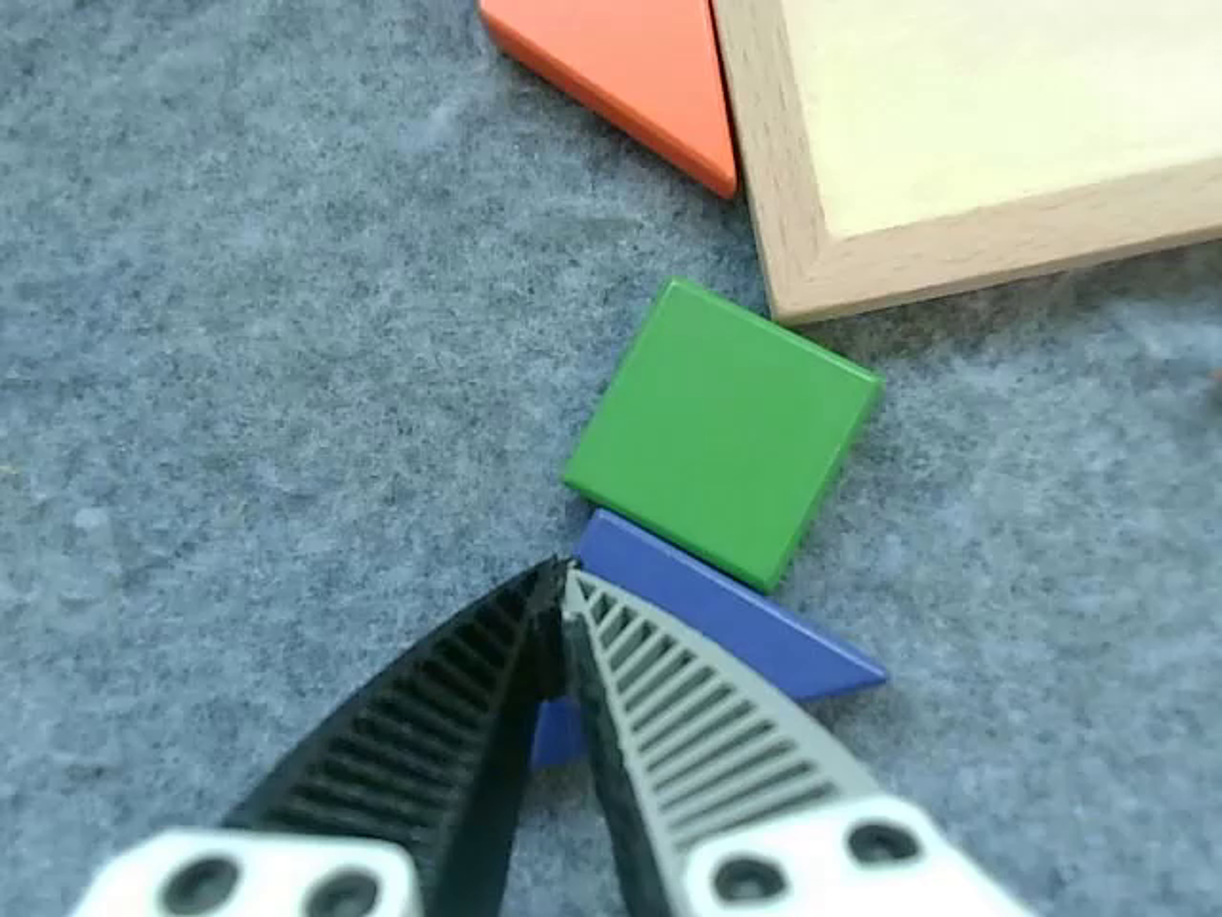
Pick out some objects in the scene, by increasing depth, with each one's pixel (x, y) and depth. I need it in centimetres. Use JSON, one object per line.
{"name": "blue triangle block", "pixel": [804, 661], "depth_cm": 12.1}
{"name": "green square block", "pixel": [720, 430], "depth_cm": 12.5}
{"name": "orange block", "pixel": [652, 67], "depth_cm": 13.1}
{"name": "wooden tray", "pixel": [892, 151], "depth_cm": 13.2}

